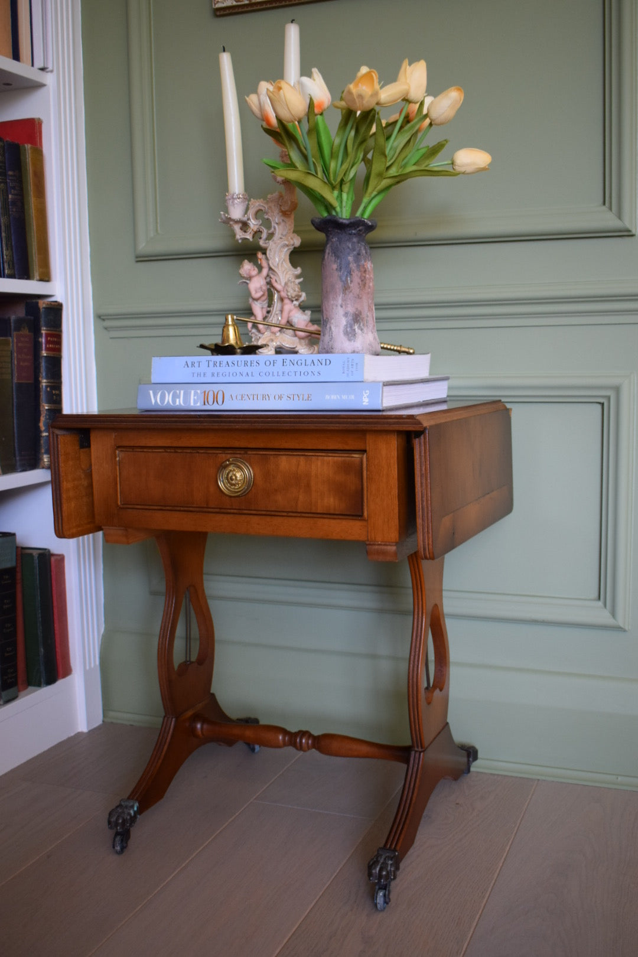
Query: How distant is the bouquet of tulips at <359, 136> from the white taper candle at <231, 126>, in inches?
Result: ~8.0in
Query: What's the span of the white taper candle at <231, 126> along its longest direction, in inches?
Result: ~7.6in
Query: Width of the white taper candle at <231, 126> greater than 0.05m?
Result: No
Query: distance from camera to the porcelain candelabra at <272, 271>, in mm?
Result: ~1930mm
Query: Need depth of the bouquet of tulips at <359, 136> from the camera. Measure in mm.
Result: ~1755mm
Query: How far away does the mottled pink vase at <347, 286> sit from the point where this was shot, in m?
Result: ~1.780m
